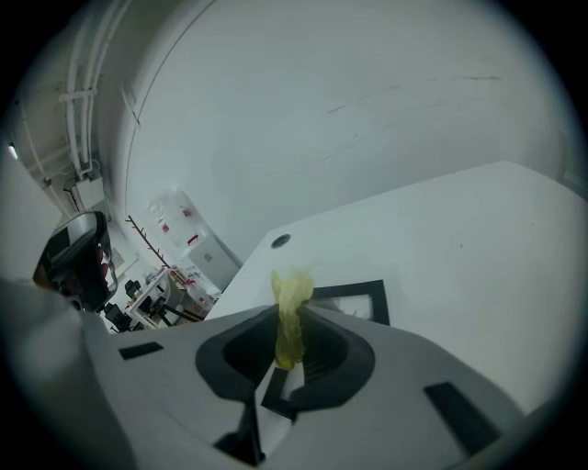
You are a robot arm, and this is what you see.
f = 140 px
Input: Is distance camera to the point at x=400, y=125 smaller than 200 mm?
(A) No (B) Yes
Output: (A)
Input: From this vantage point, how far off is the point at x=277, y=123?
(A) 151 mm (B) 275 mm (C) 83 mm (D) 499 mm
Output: (D)
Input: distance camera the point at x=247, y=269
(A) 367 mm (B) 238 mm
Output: (A)
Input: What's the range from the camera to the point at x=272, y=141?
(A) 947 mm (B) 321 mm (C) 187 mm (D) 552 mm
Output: (D)
